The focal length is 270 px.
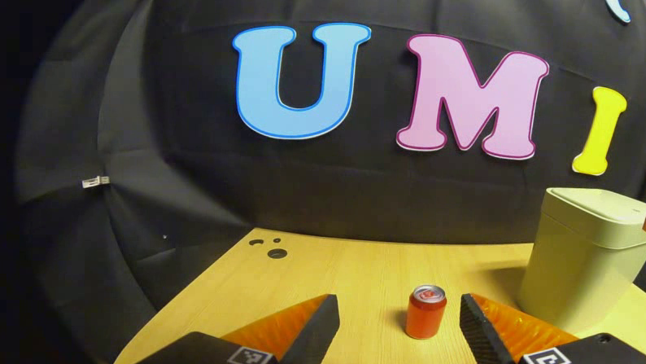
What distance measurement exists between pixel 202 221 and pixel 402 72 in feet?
2.42

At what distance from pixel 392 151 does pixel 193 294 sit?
23.34 inches

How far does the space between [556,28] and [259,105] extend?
0.79m

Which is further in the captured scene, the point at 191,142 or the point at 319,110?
the point at 191,142

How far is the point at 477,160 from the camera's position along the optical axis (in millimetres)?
535

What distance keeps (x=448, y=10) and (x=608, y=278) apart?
67.5 cm

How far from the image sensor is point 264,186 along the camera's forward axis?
2.337 feet

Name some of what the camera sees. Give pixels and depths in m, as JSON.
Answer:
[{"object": "pale cream plastic garbage bin", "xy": [583, 258], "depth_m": 0.205}, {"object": "small red pop can", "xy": [425, 311], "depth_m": 0.314}]

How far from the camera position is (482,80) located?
18.19 inches

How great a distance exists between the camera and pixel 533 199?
51.7cm

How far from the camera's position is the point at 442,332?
0.35 m

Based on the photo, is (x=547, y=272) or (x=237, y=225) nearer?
(x=547, y=272)

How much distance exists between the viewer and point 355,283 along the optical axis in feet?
1.75

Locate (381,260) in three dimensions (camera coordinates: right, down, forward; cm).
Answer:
(14.1, 22.8, 62.1)

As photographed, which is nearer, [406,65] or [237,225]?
[406,65]

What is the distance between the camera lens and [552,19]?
332 millimetres

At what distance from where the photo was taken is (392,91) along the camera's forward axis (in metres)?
0.54

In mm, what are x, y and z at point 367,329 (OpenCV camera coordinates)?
(59, 295, 390)
